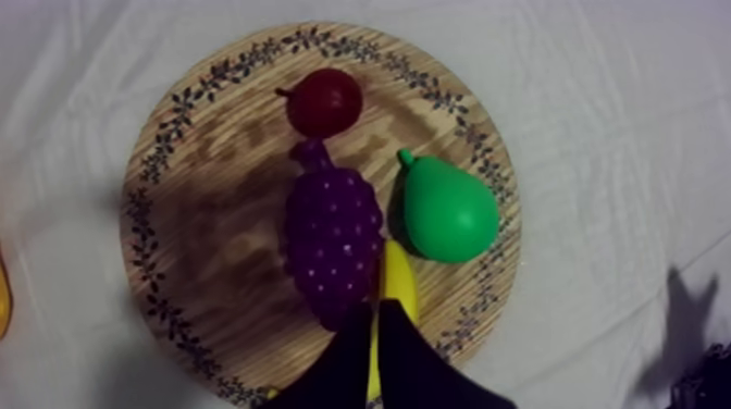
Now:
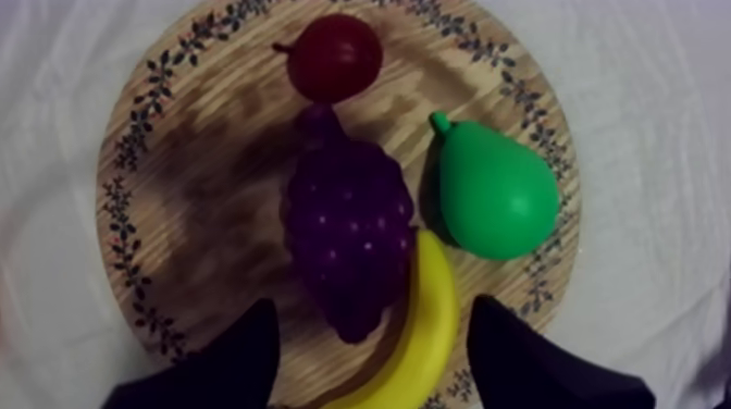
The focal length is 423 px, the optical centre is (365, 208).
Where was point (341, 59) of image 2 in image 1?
[330, 104]
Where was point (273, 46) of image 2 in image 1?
[276, 90]
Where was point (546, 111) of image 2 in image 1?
[492, 149]
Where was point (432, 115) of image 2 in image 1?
[399, 151]
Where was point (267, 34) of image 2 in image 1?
[271, 80]
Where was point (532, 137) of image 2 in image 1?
[480, 170]
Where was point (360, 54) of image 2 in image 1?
[346, 101]
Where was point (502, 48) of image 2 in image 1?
[457, 98]
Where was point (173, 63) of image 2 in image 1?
[194, 98]
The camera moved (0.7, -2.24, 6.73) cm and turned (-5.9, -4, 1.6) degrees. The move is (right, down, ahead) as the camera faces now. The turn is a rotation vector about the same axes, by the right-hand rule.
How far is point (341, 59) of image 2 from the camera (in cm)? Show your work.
In image 1: (330, 104)
Lens distortion: too large to triangulate
Depth ≈ 23.0 cm
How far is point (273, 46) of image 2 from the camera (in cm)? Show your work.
In image 1: (276, 90)
Lens distortion: too large to triangulate
Depth ≈ 25.6 cm
